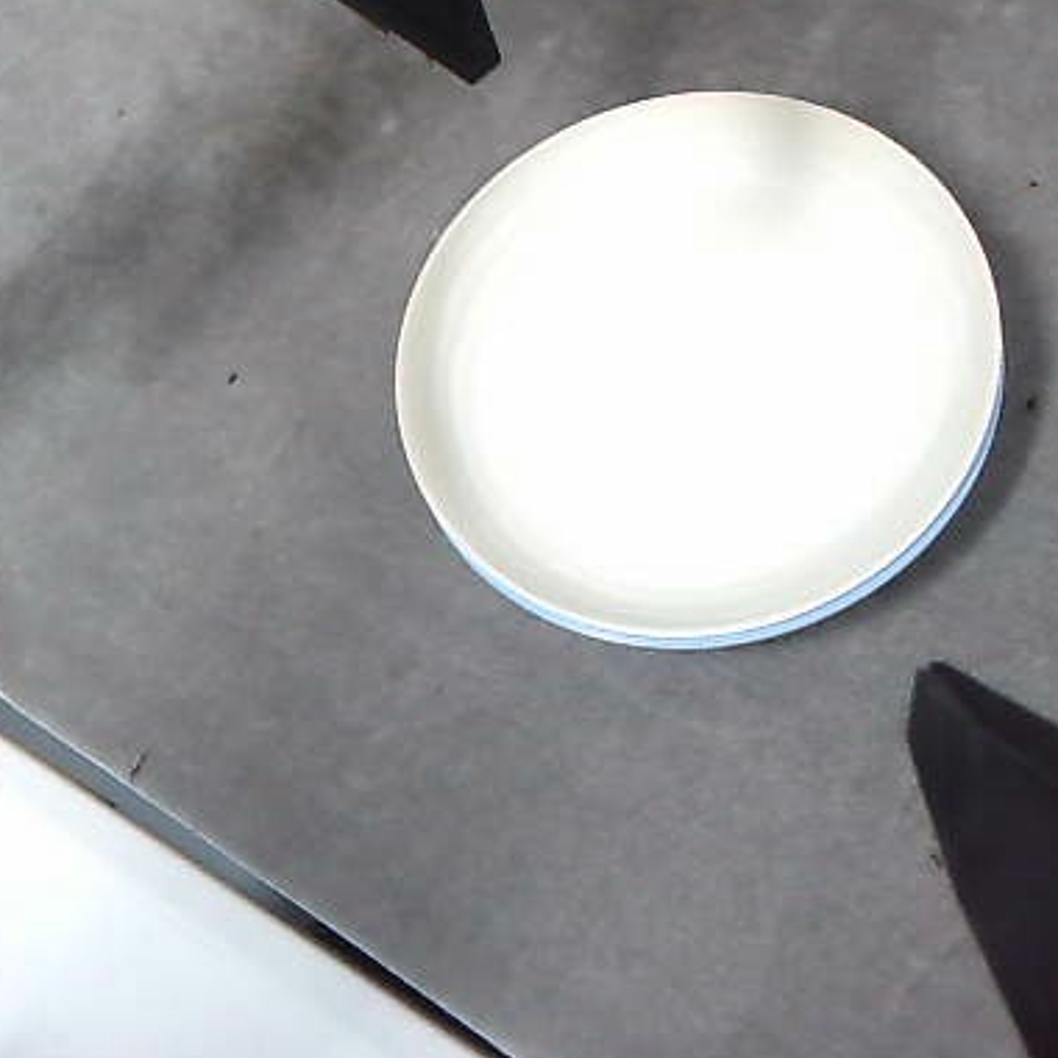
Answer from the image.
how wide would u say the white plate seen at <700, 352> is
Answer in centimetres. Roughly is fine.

21 cm

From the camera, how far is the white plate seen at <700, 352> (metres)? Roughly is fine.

0.45 m

